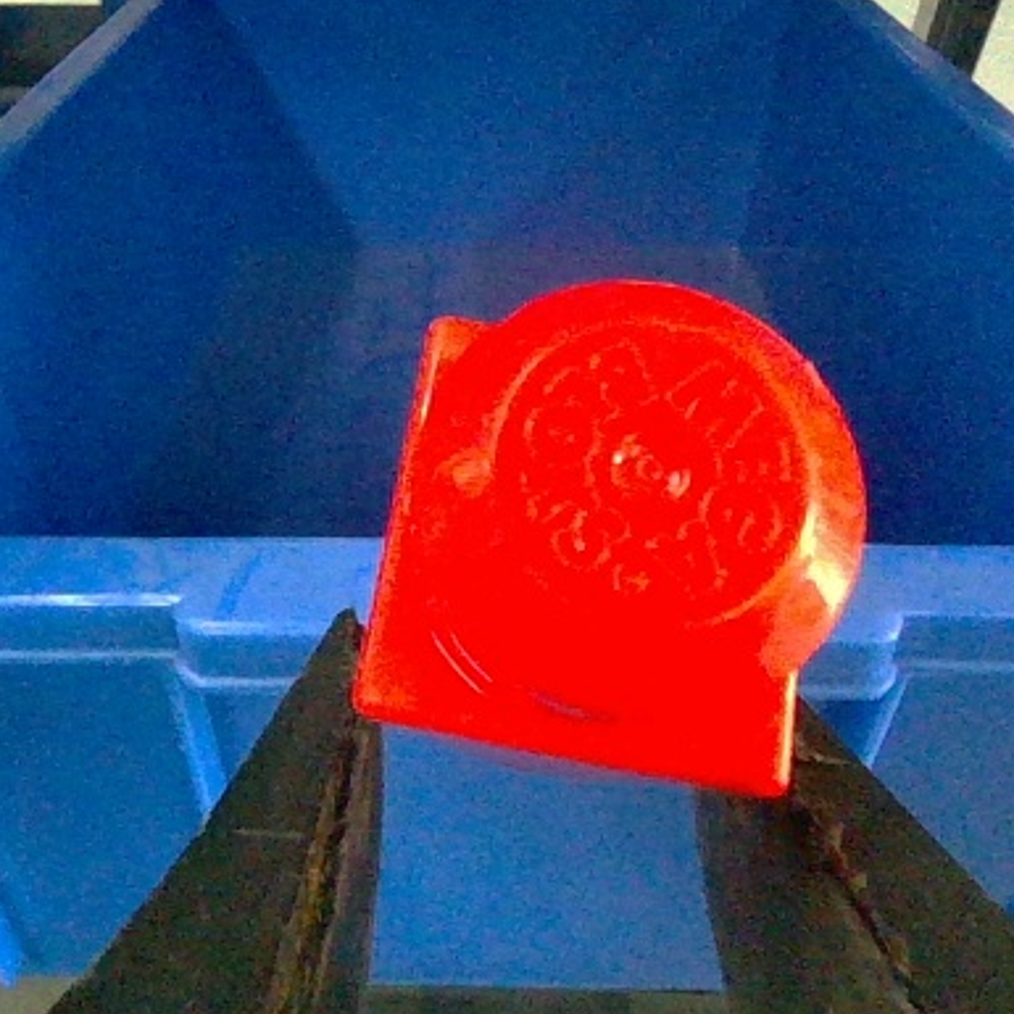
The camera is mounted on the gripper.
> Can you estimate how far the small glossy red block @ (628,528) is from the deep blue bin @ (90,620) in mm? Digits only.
136
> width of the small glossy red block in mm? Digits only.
32
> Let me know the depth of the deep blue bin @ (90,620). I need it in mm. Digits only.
179
